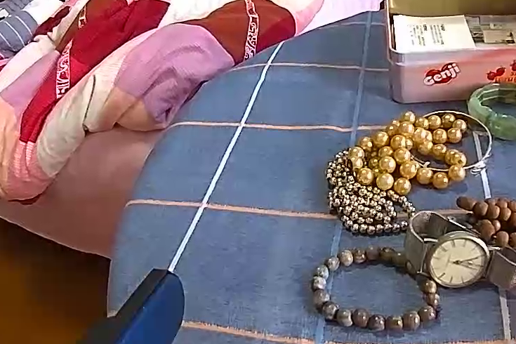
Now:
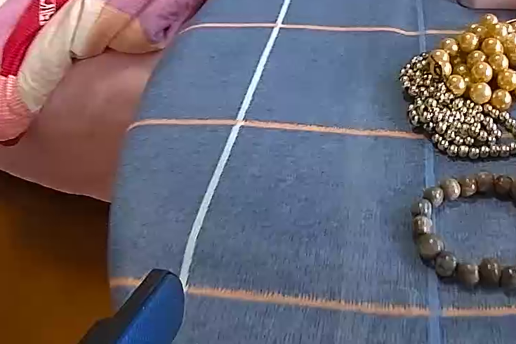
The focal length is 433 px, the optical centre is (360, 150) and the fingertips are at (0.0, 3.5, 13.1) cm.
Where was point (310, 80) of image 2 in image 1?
[259, 171]
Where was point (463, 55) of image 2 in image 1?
[376, 150]
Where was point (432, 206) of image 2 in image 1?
[329, 270]
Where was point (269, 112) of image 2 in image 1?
[226, 197]
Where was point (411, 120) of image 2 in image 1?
[328, 204]
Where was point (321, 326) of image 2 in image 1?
out of view
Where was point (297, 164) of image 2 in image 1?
[239, 238]
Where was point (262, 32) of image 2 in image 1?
[228, 131]
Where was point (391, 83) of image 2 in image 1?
[319, 174]
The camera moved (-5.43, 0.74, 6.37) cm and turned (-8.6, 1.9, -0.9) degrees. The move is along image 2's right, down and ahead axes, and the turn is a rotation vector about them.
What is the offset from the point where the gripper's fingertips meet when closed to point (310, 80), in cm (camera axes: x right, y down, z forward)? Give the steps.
In image 1: (259, 171)
Lens distortion: small
With the camera's turn undone = (259, 171) rotated by (8.6, -1.9, 0.9) degrees = (243, 104)
Parallax in x = 243 − 310 = -67 px
Pixels from centre = 243 − 360 = -117 px
Depth = (focal length × move right − pixels from centre × move ahead) / parallax = (433 × (-5.43) − (-117) × 6.37) / (-67) = (-2351.19 − (-745.29)) / (-67) = -1605.9 / (-67) = 24.0 cm
Right of the camera = (x − centre x) × depth / focal length = (310 − 360) × 24.0 / 433 = -2.8 cm
Down from the camera = (y − centre y) × depth / focal length = (80 − 150) × 24.0 / 433 = -3.9 cm
Offset = (right, down, depth) − fingertips = (-2.8, -3.9, 24.0) − (0.0, 3.5, 13.1) = (-2.8, -7.4, 10.9) cm
Would closing now pinch that exact spot? no
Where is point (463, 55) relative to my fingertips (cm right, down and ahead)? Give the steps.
In image 1: (376, 150)
Lens distortion: small
With the camera's turn undone = (376, 150) rotated by (8.6, -1.9, 0.9) degrees = (362, 85)
Parallax in x = 362 − 463 = -101 px
Pixels from centre = 362 − 360 = 2 px
Depth = (focal length × move right − pixels from centre × move ahead) / parallax = (433 × (-5.43) − 2 × 6.37) / (-101) = (-2351.19 − 12.74) / (-101) = -2363.93 / (-101) = 23.4 cm
Right of the camera ≈ 5.8 cm
Down from the camera ≈ -5.3 cm
Offset = (right, down, depth) − fingertips = (5.8, -5.3, 23.4) − (0.0, 3.5, 13.1) = (5.8, -8.8, 10.3) cm
Would closing now pinch that exact spot? no
